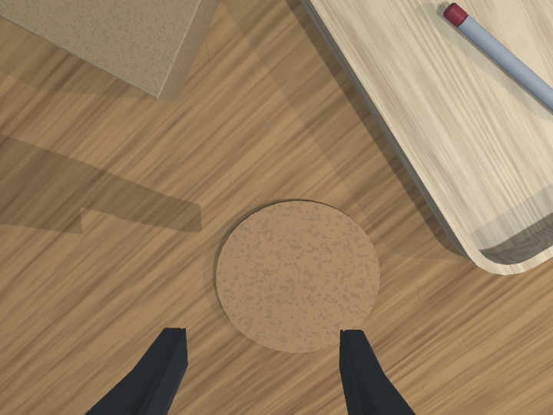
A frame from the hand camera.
Input: depth of the coaster at <297, 276>
Output: About 23.5 centimetres.
Input: Which is the more distant of the pen at <499, 54> and the surface at <322, 287>?
Output: The surface at <322, 287>.
Input: For the surface at <240, 366> and the tray at <458, 115>, which is farther from the camera?
Output: The surface at <240, 366>.
Input: Distance of the surface at <161, 161> from the lens?
Output: About 22.3 centimetres.
Input: Distance of the surface at <31, 130> from the lens?
Output: About 21.9 centimetres.
